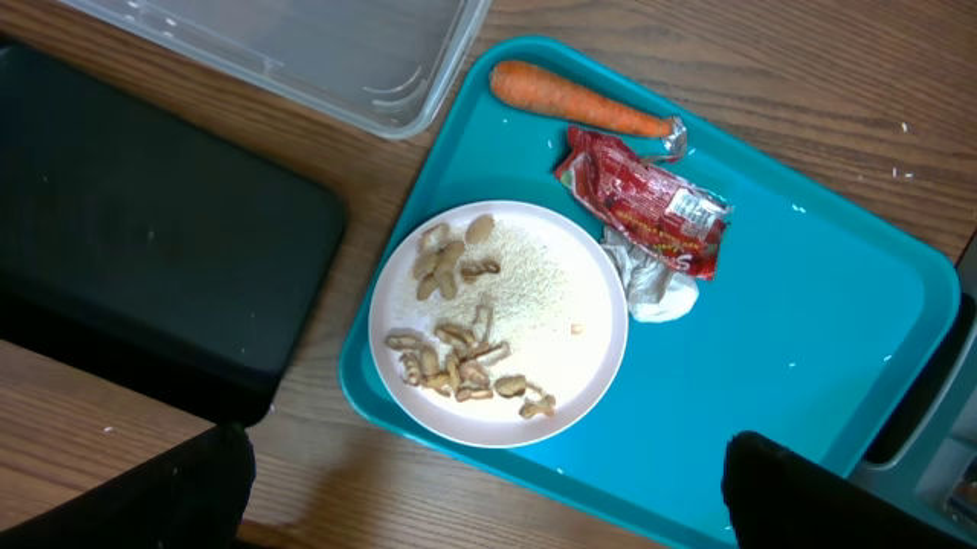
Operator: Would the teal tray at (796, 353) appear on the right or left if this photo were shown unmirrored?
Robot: Right
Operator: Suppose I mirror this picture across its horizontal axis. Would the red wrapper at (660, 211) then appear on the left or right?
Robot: Right
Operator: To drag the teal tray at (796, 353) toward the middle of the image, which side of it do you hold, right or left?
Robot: Left
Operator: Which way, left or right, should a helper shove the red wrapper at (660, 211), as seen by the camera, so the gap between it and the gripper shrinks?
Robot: Left
